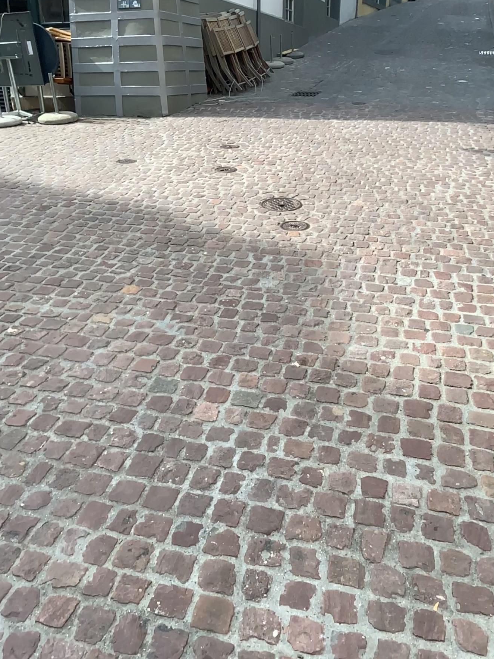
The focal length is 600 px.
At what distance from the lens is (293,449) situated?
2.07 m

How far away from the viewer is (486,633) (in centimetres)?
147

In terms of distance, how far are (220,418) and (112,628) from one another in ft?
2.88

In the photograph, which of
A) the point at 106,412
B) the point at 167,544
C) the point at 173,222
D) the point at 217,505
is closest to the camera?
the point at 167,544

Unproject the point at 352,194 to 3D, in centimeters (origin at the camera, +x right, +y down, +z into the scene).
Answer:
(80, -103, 454)

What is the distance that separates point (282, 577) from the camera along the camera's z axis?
5.25ft

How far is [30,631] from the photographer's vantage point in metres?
1.47

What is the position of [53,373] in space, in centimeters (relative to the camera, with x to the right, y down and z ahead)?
(-80, 18, 246)

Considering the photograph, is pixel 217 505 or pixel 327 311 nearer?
pixel 217 505

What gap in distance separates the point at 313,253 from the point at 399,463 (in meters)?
1.83

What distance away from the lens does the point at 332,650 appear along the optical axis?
4.68ft

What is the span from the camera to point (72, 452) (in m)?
2.04

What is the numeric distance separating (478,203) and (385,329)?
6.80ft

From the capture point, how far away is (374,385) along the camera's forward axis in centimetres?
241

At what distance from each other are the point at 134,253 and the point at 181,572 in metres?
2.33

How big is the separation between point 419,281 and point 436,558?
188 centimetres

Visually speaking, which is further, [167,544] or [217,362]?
[217,362]

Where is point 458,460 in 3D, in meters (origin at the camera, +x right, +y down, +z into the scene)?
(0.72, 0.44, 2.01)

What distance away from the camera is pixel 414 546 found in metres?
1.70

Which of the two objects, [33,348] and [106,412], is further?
[33,348]

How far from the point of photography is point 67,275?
131 inches

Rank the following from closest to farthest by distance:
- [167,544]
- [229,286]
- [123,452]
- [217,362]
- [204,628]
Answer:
[204,628], [167,544], [123,452], [217,362], [229,286]

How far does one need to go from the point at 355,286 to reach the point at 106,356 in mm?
1380
